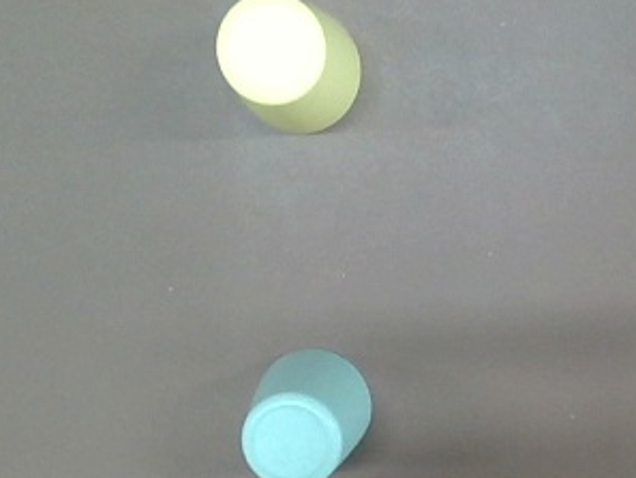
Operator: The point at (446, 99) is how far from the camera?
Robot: 516 mm.
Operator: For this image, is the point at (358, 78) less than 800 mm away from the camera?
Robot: Yes.
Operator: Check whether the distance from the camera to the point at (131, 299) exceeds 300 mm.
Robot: Yes.
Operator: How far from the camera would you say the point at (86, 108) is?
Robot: 553 mm.
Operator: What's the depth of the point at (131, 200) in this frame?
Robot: 552 mm.
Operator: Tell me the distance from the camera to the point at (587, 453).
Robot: 513 mm.
